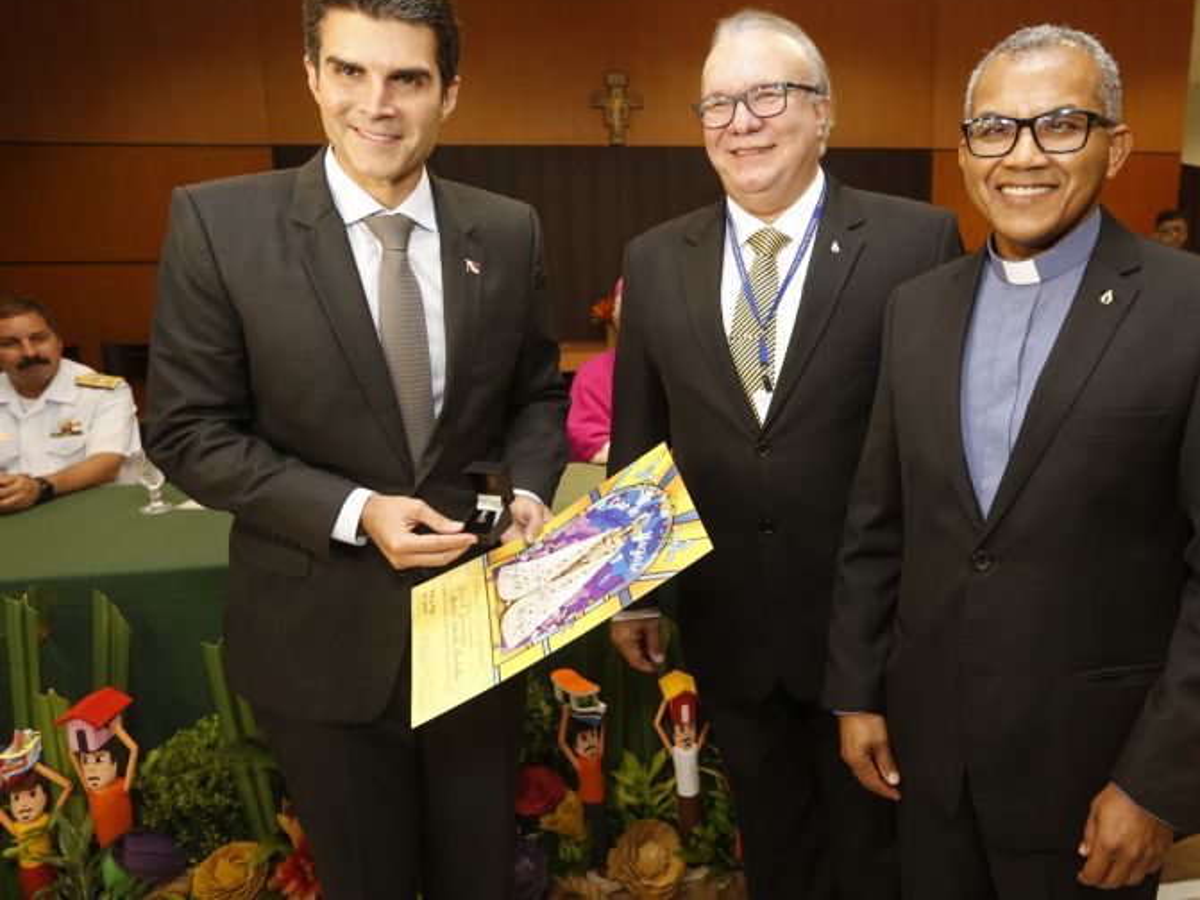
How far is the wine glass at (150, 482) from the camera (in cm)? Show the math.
Edges: (142, 451), (155, 514)
Real size ≈ 17.3 cm
Size in the image = sqrt((155 - 142)^2 + (514 - 451)^2) = 64 px
Focal length ≈ 920 px
Distance = focal length * real size / size in the image = 920 * 17.3 / 64 = 248.7 cm
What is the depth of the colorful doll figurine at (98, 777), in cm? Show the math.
Edges: (86, 695), (130, 832)
Real size ≈ 30.9 cm
Size in the image = sqrt((130 - 86)^2 + (832 - 695)^2) = 144 px
Distance = focal length * real size / size in the image = 920 * 30.9 / 144 = 197.4 cm
